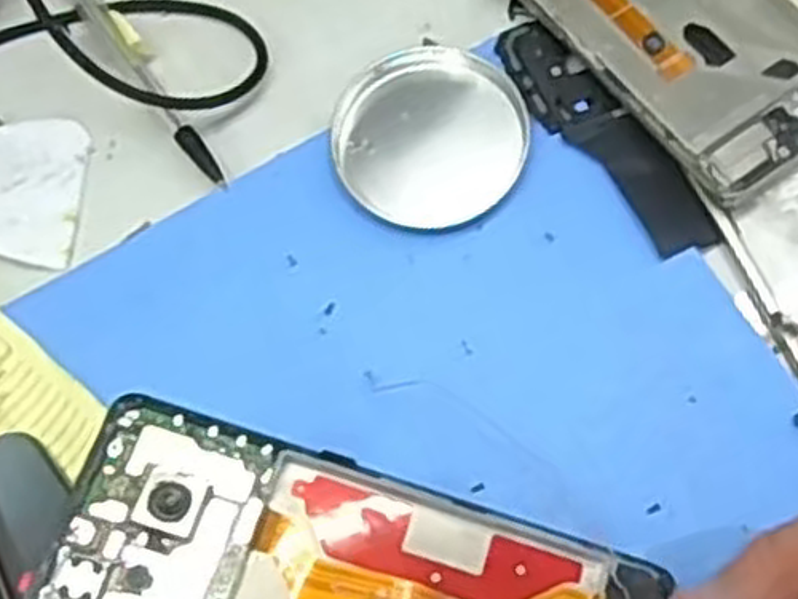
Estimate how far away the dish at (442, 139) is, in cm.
36.6
